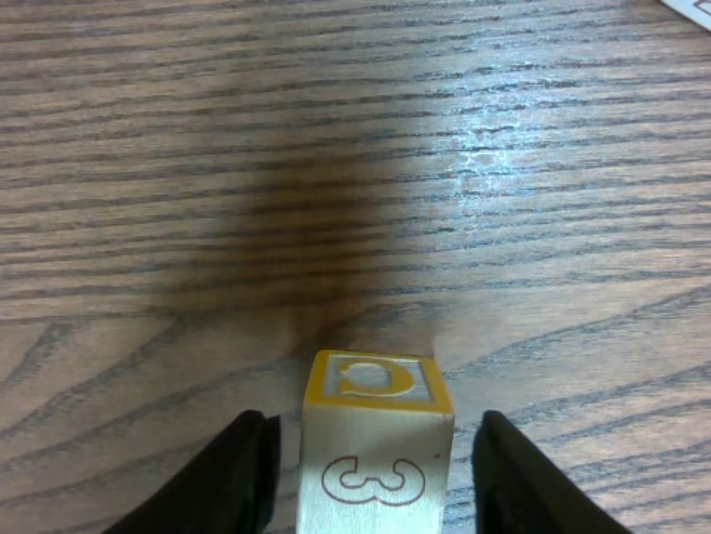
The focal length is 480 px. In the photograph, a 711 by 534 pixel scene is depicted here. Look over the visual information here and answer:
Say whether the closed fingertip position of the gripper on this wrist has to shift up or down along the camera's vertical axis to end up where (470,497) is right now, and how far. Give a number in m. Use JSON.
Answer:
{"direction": "down", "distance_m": 0.027}

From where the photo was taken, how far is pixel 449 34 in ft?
0.350

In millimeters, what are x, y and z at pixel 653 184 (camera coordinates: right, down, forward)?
(69, -19, 110)

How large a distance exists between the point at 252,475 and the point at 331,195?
6.3cm

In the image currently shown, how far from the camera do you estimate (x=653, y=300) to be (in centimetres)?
11.4

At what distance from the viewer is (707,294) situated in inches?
4.47

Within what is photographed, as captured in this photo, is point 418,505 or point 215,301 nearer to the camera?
point 418,505

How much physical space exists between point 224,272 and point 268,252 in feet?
0.040

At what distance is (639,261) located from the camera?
4.45 inches

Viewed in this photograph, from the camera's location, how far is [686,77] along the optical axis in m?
0.106

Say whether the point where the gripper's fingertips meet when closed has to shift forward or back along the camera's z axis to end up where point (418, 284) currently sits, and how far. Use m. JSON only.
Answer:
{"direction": "forward", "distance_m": 0.021}

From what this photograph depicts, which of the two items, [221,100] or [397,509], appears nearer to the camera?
[397,509]

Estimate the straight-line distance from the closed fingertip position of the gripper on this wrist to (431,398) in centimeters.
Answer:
1.7

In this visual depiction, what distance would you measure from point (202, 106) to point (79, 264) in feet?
0.164

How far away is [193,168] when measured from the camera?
0.114 meters

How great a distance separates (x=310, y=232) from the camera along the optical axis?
116 millimetres

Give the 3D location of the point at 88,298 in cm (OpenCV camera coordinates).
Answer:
(-6.7, 0.8, 12.1)

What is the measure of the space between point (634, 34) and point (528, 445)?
91 millimetres

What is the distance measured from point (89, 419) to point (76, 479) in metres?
0.019

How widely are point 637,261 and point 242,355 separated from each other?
0.324 ft

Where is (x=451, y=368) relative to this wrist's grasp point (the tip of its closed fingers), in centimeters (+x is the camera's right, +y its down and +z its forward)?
(2.4, -0.9, 2.5)

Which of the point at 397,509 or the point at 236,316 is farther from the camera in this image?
the point at 236,316

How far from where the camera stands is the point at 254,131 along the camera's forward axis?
112 mm

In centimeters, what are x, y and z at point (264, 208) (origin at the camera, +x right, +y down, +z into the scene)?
(-2.2, -1.4, 11.5)

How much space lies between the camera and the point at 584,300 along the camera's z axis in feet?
0.378
